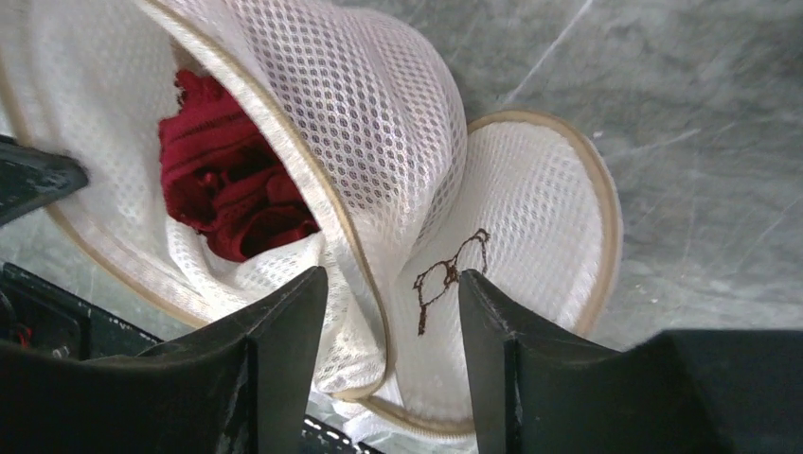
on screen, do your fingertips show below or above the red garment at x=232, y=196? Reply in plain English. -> In the picture, the fingertips are below the red garment at x=232, y=196.
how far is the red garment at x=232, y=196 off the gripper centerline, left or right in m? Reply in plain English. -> The arm's lateral step to align the jaws with the red garment is 0.075 m to the left.
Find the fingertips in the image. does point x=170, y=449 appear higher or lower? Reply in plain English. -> In the image, point x=170, y=449 appears lower than the fingertips.
